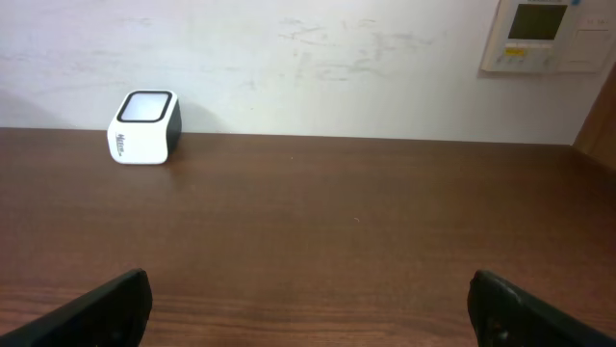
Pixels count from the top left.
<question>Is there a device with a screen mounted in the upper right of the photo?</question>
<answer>Yes, there is.</answer>
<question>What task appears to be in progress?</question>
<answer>Possibly approaching the object on the table</answer>
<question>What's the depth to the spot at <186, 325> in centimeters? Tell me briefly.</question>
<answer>It's roughly 26.3 cm from the lens.</answer>
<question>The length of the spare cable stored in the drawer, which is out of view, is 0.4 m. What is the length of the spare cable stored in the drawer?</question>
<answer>0.4 m</answer>
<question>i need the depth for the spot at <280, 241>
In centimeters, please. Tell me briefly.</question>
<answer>Its depth is about 35.9 cm.</answer>
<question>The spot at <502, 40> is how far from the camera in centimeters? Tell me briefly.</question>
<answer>It's roughly 55.2 cm from the lens.</answer>
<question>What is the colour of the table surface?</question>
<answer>Dark brown</answer>
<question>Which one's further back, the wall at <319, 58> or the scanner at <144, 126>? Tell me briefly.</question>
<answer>Probably the wall.</answer>
